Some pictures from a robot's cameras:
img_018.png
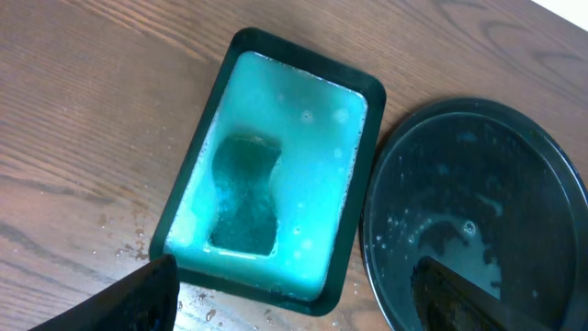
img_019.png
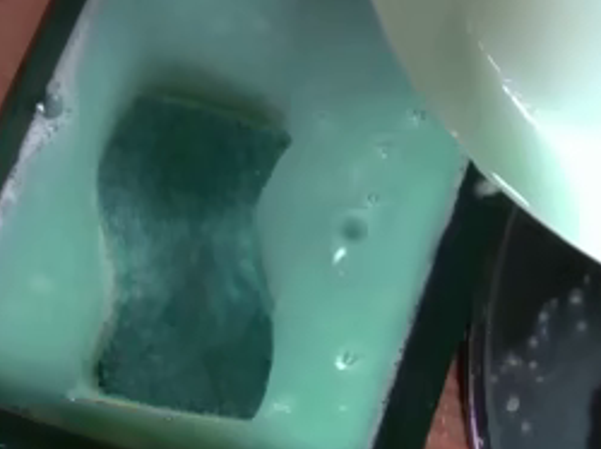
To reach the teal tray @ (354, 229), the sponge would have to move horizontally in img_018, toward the right.
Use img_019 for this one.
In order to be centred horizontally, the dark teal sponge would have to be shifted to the right.
